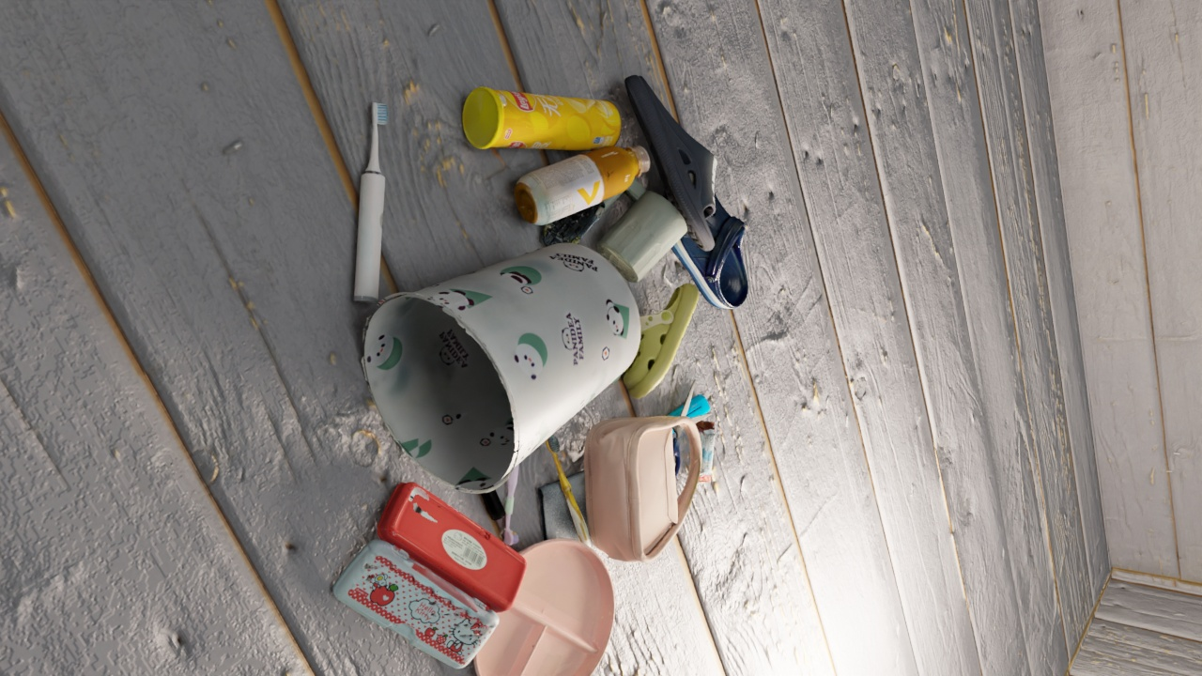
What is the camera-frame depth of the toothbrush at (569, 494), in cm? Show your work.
Opposite edges: (549, 439), (588, 546)
Physical size across the line of sight ≈ 15.3 cm
Size in pixels = √((588 − 549)² + (546 − 439)²) = 114 px
Focal length ≈ 860 px
Distance = focal length × physical size / size in pixels = 860 × 15.3 / 114 = 115.4 cm
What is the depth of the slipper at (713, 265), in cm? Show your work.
Opposite edges: (680, 238), (745, 298)
Physical size across the line of sight ≈ 13.7 cm
Size in pixels = √((745 − 680)² + (298 − 238)²) = 88 px
Distance = focal length × physical size / size in pixels = 860 × 13.7 / 88 = 133.9 cm
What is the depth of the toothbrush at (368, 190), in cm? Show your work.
Opposite edges: (377, 102), (365, 302)
Physical size across the line of sight ≈ 22.0 cm
Size in pixels = √((377 − 365)² + (302 − 102)²) = 200 px
Distance = focal length × physical size / size in pixels = 860 × 22.0 / 200 = 94.6 cm
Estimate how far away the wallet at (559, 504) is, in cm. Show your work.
Opposite edges: (579, 471), (579, 540)
Physical size across the line of sight ≈ 9.4 cm
Size in pixels = 540 − 471 = 69 px
Distance = focal length × physical size / size in pixels = 860 × 9.4 / 69 = 117.2 cm
